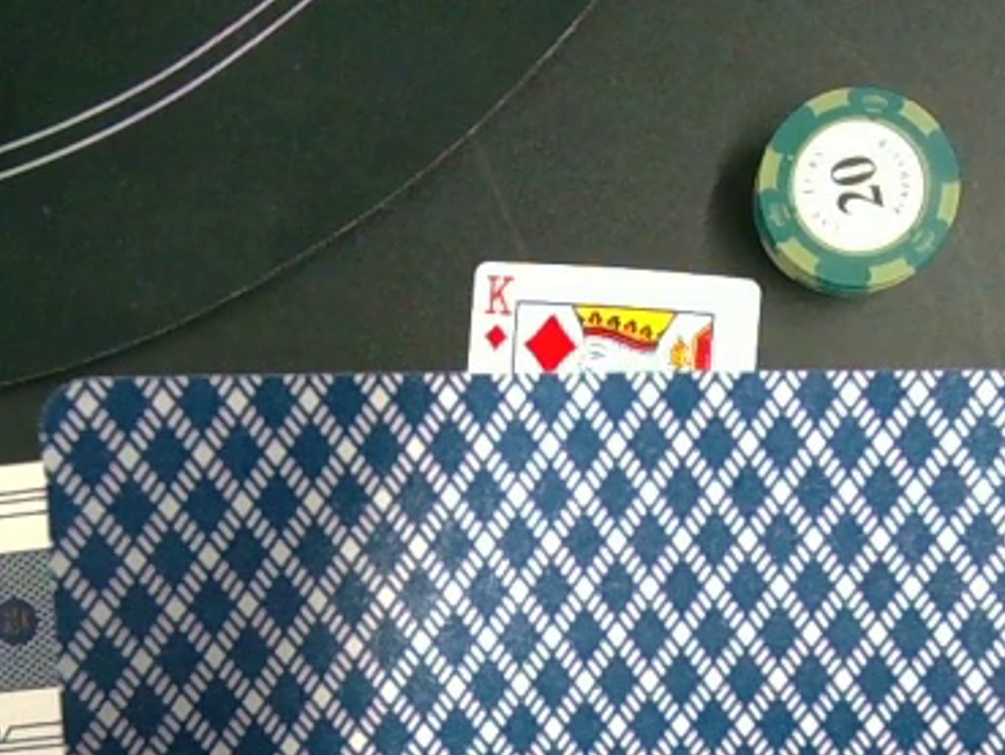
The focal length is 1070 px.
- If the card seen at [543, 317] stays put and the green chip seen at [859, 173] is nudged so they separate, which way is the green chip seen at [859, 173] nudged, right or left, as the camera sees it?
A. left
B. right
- B.
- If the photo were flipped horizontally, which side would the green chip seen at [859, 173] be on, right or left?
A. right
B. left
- B.
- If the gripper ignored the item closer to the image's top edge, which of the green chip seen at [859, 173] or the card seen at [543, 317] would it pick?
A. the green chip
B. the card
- B.
